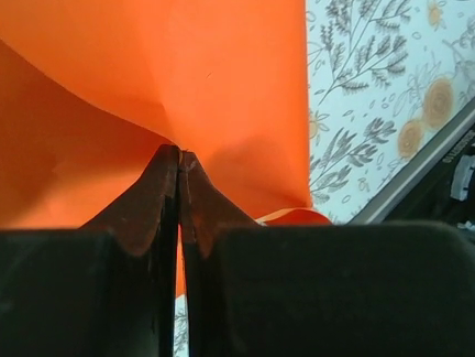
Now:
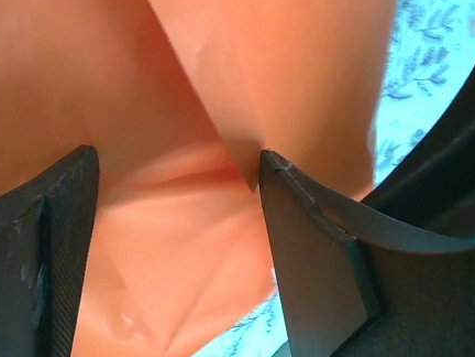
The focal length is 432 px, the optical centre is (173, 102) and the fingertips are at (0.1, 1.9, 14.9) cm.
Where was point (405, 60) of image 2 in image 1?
[358, 49]
